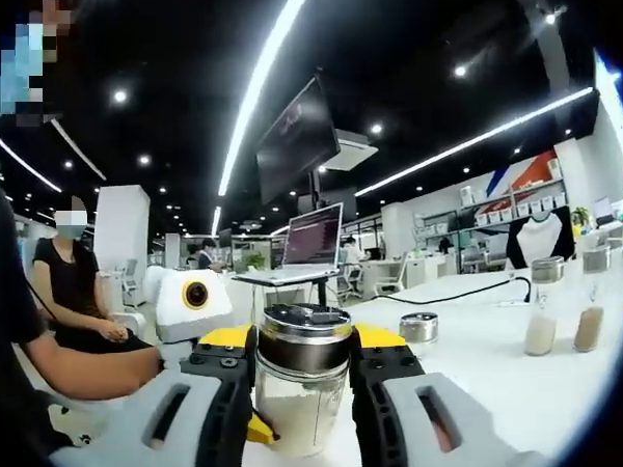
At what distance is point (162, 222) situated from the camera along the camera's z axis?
5364 millimetres

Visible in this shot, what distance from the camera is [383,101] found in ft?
8.474

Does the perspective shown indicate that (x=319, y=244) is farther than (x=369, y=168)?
No

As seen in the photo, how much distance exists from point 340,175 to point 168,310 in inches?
194.93

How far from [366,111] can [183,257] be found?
599.1cm

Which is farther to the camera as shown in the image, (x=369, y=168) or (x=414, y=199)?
(x=414, y=199)

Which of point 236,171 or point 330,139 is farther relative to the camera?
point 236,171

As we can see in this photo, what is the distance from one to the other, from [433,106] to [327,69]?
5.744ft

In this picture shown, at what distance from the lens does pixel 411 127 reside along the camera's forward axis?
10.281 ft

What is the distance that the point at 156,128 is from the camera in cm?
247.0

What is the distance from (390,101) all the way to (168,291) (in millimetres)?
3343

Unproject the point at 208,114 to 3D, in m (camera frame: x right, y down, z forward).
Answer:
(-1.449, -1.680, 2.519)

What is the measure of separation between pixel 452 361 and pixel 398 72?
9.634ft

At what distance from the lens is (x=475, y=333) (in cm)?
27.4

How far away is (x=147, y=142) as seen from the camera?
2.730m

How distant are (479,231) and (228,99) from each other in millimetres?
5453

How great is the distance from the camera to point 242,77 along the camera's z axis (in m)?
1.993

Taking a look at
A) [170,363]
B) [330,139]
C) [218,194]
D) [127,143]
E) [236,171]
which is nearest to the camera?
[170,363]

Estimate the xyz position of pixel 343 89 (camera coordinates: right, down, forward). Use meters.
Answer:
(0.430, -1.864, 2.390)

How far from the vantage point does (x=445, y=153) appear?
315.3 cm

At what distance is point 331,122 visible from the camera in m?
0.649

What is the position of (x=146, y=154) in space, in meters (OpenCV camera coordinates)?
(-3.036, -1.461, 3.018)

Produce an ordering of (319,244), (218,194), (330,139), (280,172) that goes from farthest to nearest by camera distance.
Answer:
(218,194)
(280,172)
(319,244)
(330,139)
